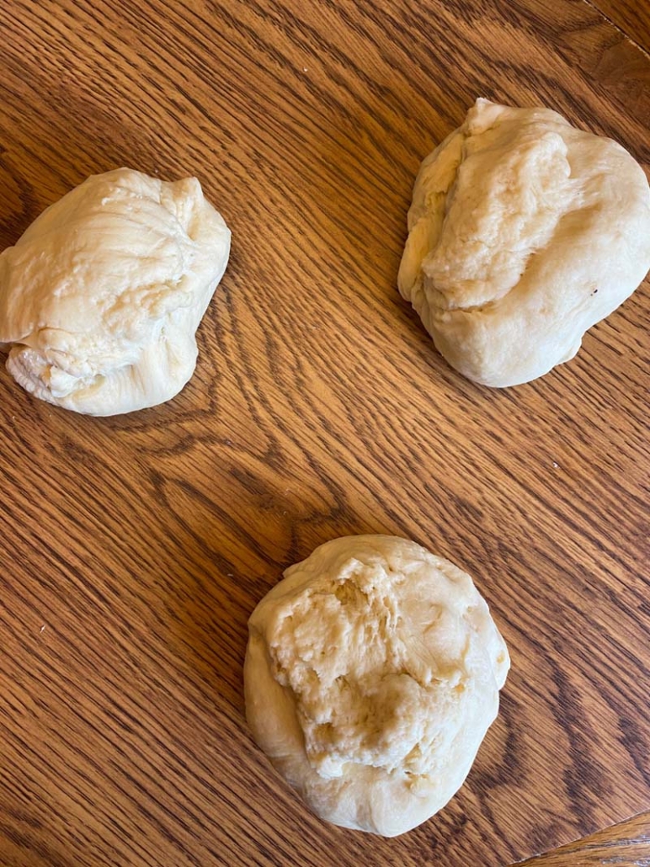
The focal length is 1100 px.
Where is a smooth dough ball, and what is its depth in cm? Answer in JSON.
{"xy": [372, 682], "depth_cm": 51.3}
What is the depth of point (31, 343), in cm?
51.7
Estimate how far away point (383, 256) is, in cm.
58.1
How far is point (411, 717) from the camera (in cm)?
49.7
